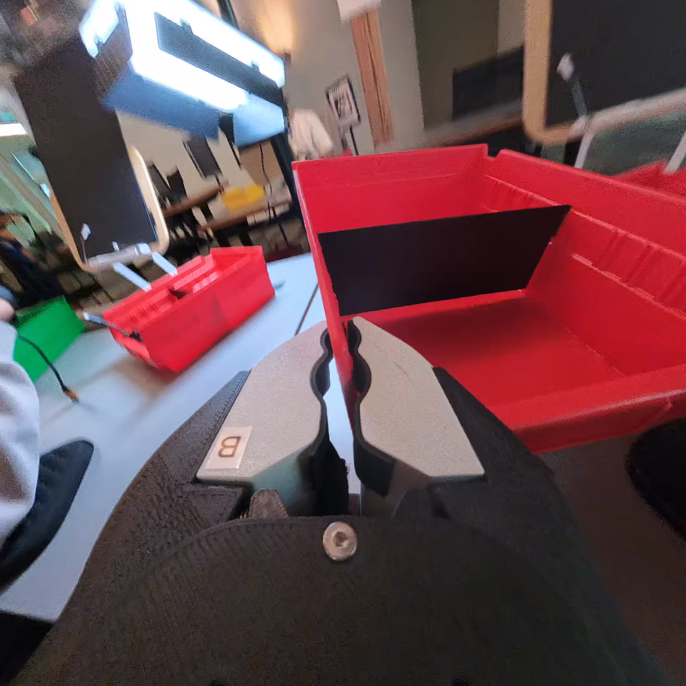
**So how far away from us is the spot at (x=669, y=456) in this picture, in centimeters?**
20.7 cm.

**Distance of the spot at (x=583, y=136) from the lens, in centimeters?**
44.0 cm.

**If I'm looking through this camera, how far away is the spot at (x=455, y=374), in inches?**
8.3 in.

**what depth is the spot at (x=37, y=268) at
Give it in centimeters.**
303.8 cm.

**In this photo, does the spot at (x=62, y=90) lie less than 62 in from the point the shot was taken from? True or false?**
True.

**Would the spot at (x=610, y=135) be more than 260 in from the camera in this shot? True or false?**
False.

